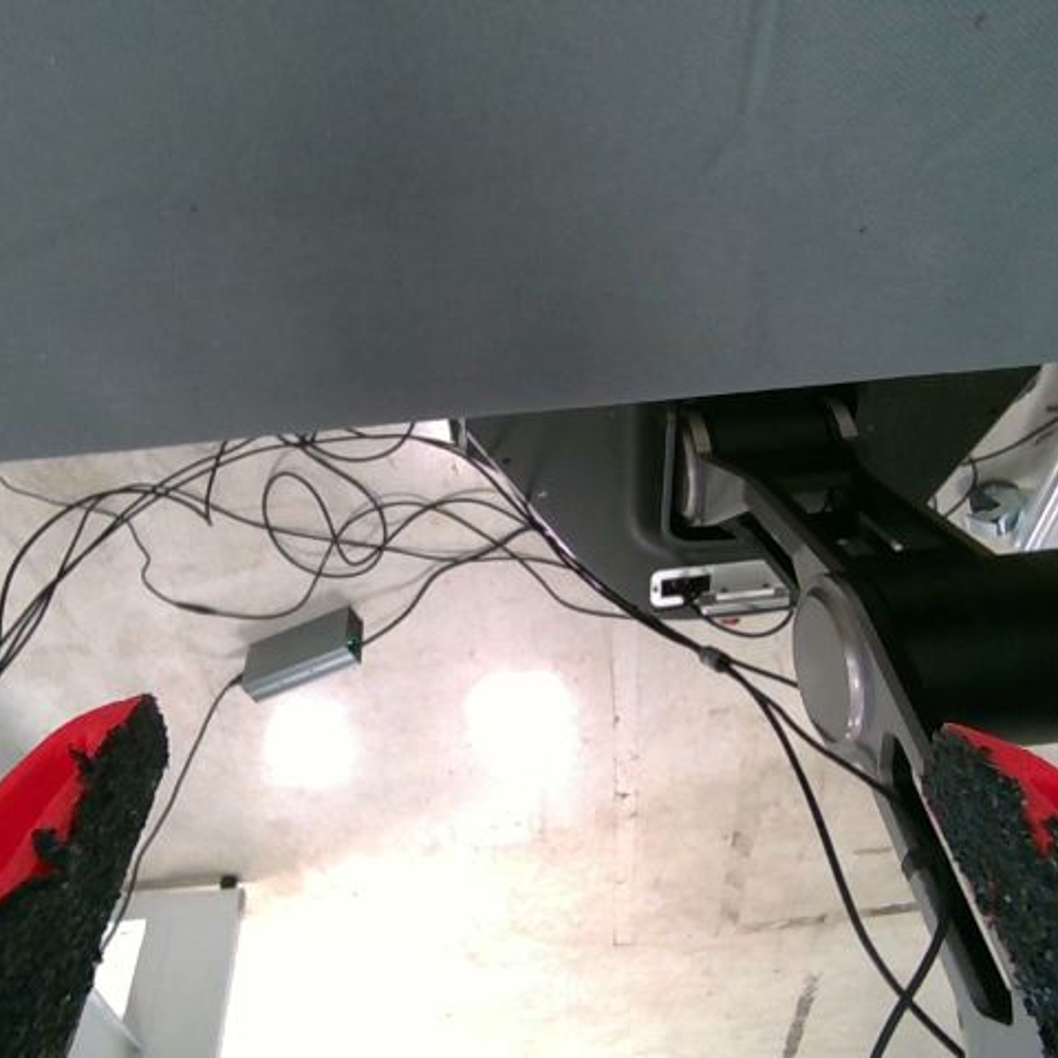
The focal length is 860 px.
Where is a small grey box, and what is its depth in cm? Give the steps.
Position in the image: (300, 655)
Opposite edges: (244, 676), (361, 631)
Size in pixels = √((361 − 244)² + (676 − 631)²) = 125 px
Real size ≈ 21.5 cm
Depth = focal length × real size / size in pixels = 860 × 21.5 / 125 = 147.9 cm
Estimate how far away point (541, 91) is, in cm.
18.2
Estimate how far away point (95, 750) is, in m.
0.08
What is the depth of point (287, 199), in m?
0.19
